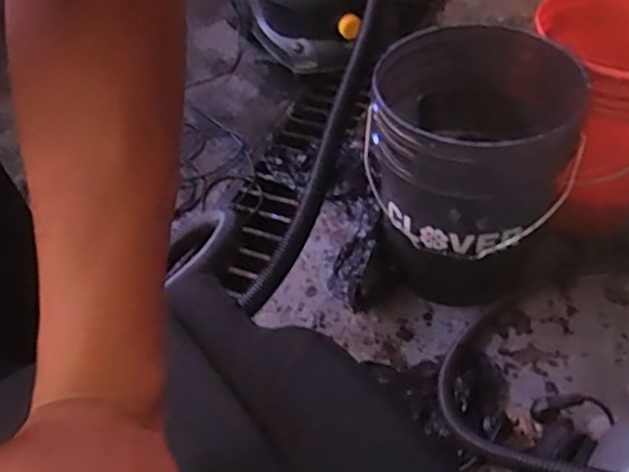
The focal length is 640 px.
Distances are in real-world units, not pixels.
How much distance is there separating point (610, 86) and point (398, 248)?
47.4cm

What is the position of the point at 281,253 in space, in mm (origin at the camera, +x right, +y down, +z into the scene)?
(-68, 36, 1319)

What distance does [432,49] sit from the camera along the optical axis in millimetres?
1121

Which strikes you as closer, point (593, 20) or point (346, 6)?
point (593, 20)

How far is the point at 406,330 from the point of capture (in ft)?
3.71

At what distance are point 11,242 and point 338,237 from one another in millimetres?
816

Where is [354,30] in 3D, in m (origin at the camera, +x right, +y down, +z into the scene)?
(0.100, -0.516, 1.594)

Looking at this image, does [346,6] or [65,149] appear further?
[346,6]

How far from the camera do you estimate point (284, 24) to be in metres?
1.66

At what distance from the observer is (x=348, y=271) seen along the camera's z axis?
1.21m

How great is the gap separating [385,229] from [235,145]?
0.50m

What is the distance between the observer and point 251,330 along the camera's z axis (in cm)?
47.7

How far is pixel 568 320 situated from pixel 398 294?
0.29 meters

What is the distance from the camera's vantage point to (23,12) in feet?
0.94

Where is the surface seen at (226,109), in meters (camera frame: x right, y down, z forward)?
(-0.233, -0.336, 1.687)

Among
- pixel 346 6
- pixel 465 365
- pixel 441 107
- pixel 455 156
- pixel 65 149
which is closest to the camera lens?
pixel 65 149

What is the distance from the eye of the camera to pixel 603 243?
1.20 m

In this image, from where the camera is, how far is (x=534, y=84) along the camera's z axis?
1.04 m

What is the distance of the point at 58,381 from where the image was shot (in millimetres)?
301

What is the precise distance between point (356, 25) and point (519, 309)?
0.84 metres

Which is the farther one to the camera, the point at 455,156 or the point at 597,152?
the point at 597,152

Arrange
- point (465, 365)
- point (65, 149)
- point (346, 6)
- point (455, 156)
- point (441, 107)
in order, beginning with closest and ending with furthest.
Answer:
point (65, 149) < point (455, 156) < point (465, 365) < point (441, 107) < point (346, 6)

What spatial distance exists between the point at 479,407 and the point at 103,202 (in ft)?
2.74
